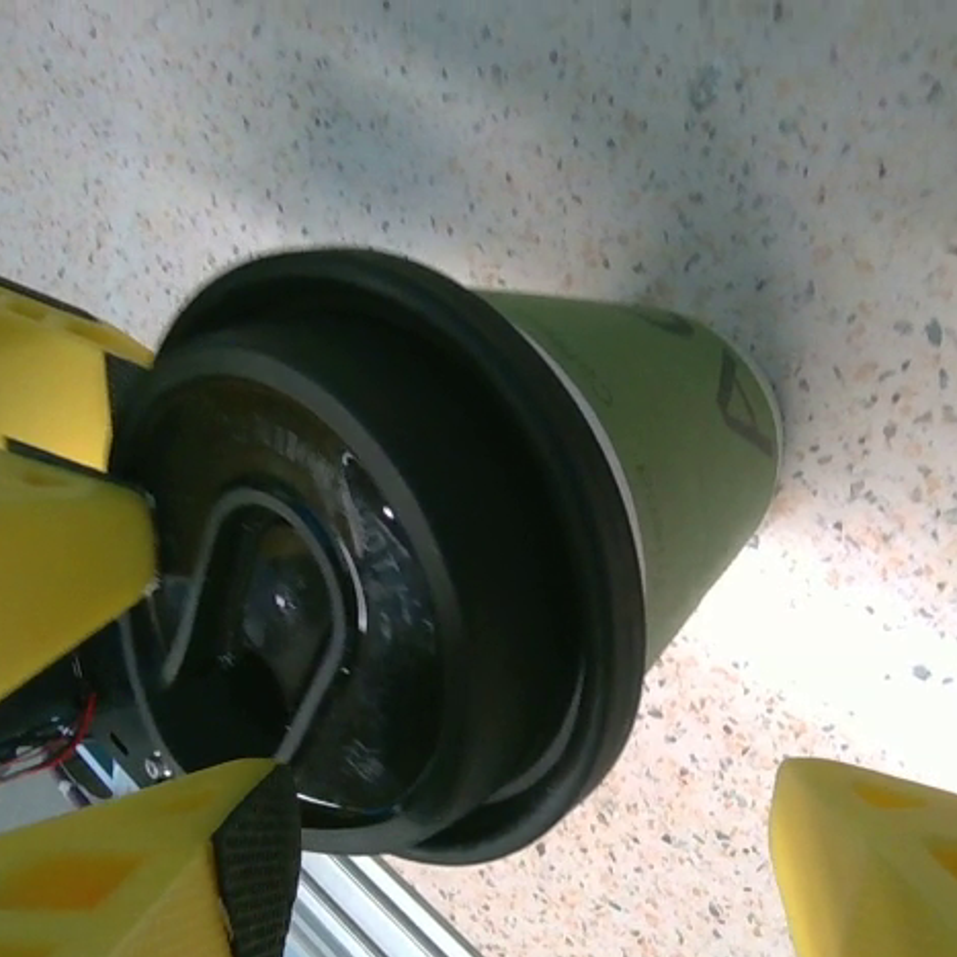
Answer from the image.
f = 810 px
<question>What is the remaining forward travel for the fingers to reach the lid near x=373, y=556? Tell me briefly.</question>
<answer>About 1.1 cm along the axis.</answer>
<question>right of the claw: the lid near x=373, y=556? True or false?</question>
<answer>false</answer>
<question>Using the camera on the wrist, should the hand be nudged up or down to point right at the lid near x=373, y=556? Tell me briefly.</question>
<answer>I'd say up.</answer>
